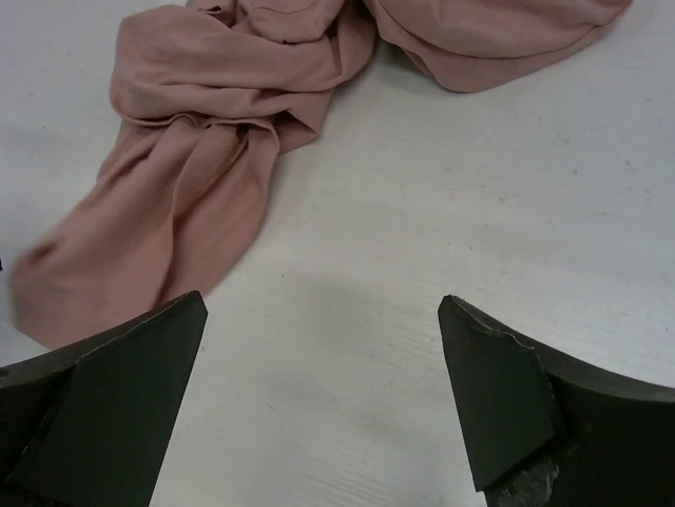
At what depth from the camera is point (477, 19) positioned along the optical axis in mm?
259

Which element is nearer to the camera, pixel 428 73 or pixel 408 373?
pixel 408 373

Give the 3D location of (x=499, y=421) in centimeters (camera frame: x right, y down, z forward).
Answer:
(3.7, 3.7, 9.4)

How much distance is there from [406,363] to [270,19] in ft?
0.802

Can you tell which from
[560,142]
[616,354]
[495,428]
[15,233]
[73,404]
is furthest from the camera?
[15,233]

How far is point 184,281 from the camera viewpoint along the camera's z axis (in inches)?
11.31

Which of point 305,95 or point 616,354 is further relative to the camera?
point 305,95

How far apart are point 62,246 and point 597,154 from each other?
351 millimetres

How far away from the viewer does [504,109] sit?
28.3 cm

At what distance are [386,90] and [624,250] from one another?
7.56 inches

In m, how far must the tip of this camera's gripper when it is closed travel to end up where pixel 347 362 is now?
0.114

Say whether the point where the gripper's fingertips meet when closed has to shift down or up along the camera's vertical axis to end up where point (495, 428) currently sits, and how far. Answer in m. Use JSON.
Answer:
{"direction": "down", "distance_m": 0.023}

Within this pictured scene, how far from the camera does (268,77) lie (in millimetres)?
279

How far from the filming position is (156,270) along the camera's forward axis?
0.908ft

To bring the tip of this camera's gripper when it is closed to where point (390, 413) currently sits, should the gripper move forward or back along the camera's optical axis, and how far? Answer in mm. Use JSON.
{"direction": "forward", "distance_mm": 89}

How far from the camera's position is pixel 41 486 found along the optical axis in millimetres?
71

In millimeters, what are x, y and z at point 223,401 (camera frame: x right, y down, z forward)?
(-73, 90, 262)

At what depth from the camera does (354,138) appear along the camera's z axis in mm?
302

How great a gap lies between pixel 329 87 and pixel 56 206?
0.819ft

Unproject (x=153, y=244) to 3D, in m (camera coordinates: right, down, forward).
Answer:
(-0.127, -0.011, 0.283)

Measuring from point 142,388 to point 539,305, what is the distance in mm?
216

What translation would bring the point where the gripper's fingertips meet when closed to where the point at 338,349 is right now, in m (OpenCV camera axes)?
(0.006, 0.039, 0.108)

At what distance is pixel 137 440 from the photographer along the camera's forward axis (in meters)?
0.100

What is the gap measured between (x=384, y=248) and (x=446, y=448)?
0.123m

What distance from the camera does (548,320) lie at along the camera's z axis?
0.236m

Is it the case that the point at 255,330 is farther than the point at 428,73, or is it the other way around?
the point at 428,73

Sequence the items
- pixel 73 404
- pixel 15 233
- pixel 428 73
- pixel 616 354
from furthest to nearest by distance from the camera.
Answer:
pixel 15 233
pixel 428 73
pixel 616 354
pixel 73 404
